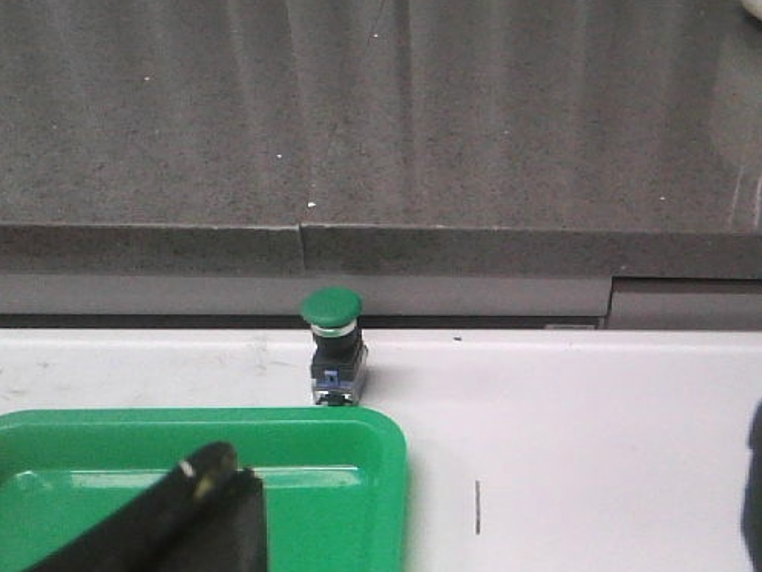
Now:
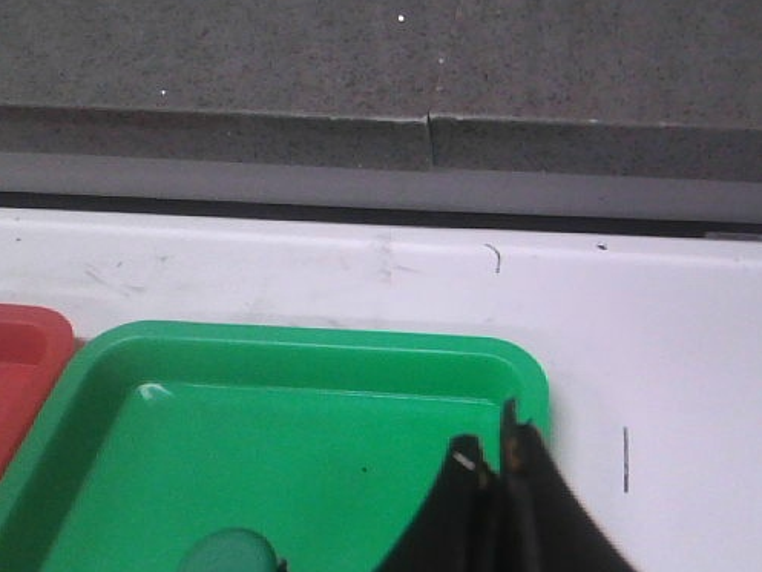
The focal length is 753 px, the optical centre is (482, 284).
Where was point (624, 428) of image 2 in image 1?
[477, 482]
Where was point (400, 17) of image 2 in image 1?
[279, 155]
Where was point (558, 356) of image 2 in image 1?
[418, 426]
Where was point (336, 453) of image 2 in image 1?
hidden
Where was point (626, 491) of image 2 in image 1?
[478, 533]
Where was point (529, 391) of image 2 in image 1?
[390, 453]
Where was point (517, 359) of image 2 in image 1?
[379, 423]
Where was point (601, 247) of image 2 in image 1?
[457, 339]
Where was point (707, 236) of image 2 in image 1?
[546, 328]
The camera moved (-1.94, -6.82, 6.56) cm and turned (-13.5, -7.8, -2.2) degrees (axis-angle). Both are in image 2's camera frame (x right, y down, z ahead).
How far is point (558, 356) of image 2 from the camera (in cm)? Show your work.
Same point in image 1: (418, 426)
Lens distortion: small
Without the rotation = (418, 426) rotated by (13.5, 7.8, 2.2) degrees = (519, 246)
Disparity in y = 246 - 356 = -110 px
Pixels from centre = 246 - 284 = -38 px
Depth = (focal length · move down - pixels from centre · move ahead) / disparity = (753 · (-6.82) - (-38) · 6.56) / (-110) = (-5135.46 - (-249.28)) / (-110) = -4886.18 / (-110) = 44.4 cm
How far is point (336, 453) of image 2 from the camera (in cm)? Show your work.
Same point in image 1: hidden, so can't triangulate
Depth ≈ 39.7 cm
